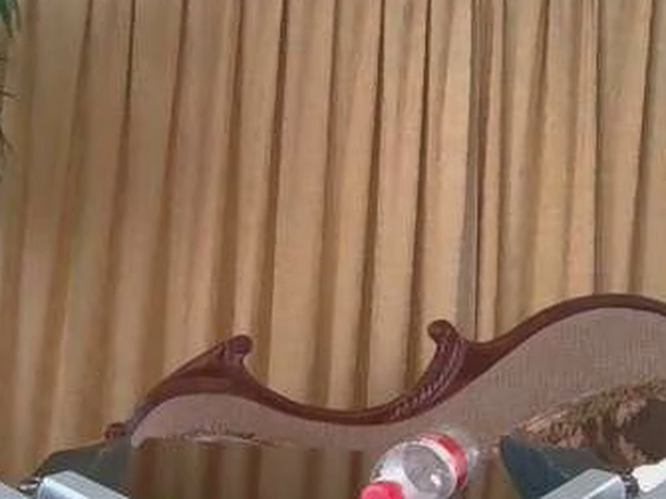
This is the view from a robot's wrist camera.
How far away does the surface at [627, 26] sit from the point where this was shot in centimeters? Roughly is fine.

292

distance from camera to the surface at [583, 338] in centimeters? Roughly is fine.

219

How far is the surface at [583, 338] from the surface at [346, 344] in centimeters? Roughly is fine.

81

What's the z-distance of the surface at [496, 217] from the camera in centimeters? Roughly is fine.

278

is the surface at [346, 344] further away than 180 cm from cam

Yes.

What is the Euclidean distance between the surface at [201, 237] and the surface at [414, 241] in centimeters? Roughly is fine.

73

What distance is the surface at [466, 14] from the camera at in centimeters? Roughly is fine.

278

